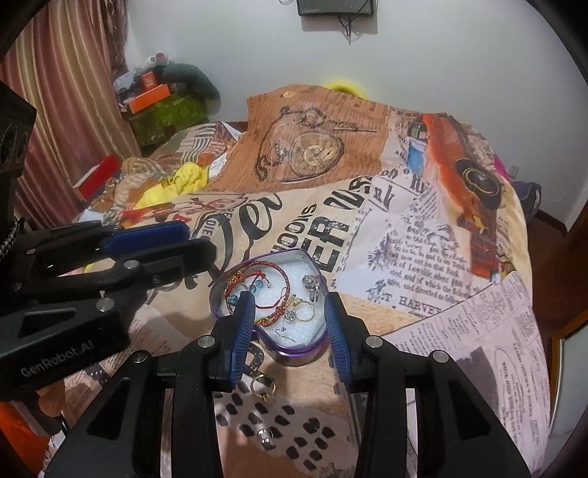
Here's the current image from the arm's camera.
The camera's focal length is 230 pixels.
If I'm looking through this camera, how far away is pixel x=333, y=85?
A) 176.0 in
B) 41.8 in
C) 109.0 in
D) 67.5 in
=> B) 41.8 in
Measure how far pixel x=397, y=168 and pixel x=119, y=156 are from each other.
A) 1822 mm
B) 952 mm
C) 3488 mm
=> A) 1822 mm
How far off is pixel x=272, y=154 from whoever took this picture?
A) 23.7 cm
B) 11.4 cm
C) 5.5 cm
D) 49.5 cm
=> D) 49.5 cm
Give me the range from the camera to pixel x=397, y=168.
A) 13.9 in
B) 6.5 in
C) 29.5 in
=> A) 13.9 in
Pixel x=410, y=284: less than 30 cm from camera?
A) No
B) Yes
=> B) Yes
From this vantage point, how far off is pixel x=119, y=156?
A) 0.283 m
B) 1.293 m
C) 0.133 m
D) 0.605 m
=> B) 1.293 m
